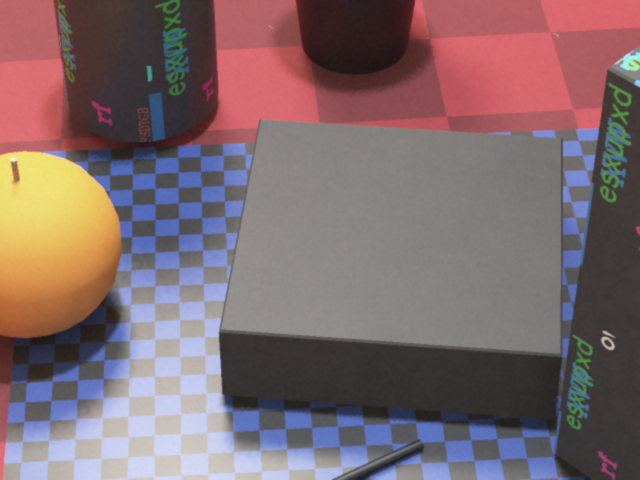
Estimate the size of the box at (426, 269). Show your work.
Actual size ≈ 12.4 cm
Edges: (233, 255), (562, 279)
Size in pixels = √((562 − 233)² + (279 − 255)²) = 330 px
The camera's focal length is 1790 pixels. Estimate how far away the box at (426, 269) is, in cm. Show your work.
Distance from the camera = focal length × actual size / size in pixels = 1790 × 12.4 / 330 = 67.3 cm
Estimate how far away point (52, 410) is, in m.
0.671
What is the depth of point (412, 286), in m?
0.667
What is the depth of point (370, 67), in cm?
81.5
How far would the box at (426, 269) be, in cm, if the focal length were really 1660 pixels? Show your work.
Distance from the camera = focal length × actual size / size in pixels = 1660 × 12.4 / 330 = 62.4 cm
